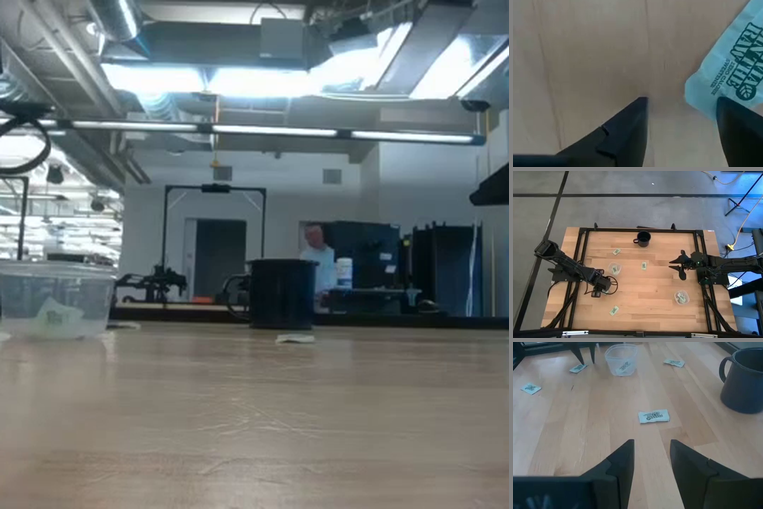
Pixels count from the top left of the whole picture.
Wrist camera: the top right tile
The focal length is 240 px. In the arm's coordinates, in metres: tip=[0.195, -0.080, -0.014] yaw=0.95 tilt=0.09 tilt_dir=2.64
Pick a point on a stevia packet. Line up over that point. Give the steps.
Stevia packet: pixel (758, 56)
Where the gripper would land: (675, 107)
Error right in the image ≈ 0.034 m
Error up in the image ≈ 0.025 m
Image right, in the arm's axes = (cos(yaw), sin(yaw)) = (cos(0.95), sin(0.95)) = (0.582, 0.813)
Image up, in the arm's axes = (-sin(yaw), cos(yaw)) = (-0.813, 0.582)
Move = error right · image right + error up · image up = 0.034 · (0.582, 0.813) + 0.025 · (-0.813, 0.582) = (-0.001, 0.042) m
New position = tip + move = (0.195, -0.080) + (-0.001, 0.042) = (0.194, -0.038) m
Length of the move = √((-0.001)² + 0.042²) = 0.042 m
Lined up to begin with (within 0.02 m)? 0.042 ≥ 0.02, so no
